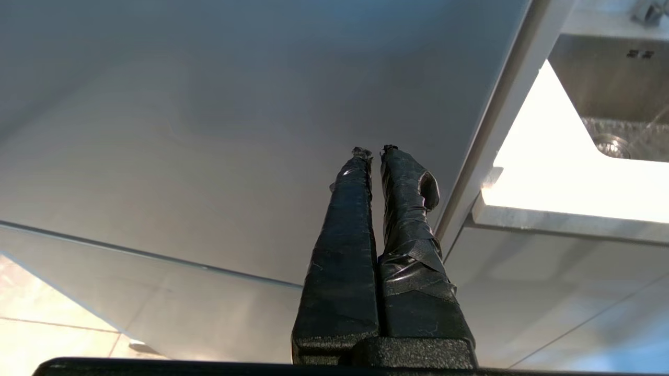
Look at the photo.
Operator: Please report the distance between the lens and the point at (576,60). (Unit: centimeters) Round it. Answer in a sentence.
Robot: Relative to the camera, the point at (576,60) sits at a depth of 74 cm.
Operator: Which of the point at (612,127) and the point at (200,139) is the camera farther from? Answer in a sentence.
Robot: Between the point at (612,127) and the point at (200,139), the object deeper in the scene is the point at (612,127).
Operator: Find the depth of the point at (617,209). (Unit: centimeters) Round it. Answer in a sentence.
Robot: The estimated depth of the point at (617,209) from the camera is 40 cm.
Operator: For this image, determine the depth of the point at (610,200). (Unit: centimeters) Round it. Answer in a sentence.
Robot: Looking through the camera, the point at (610,200) is about 40 cm away.
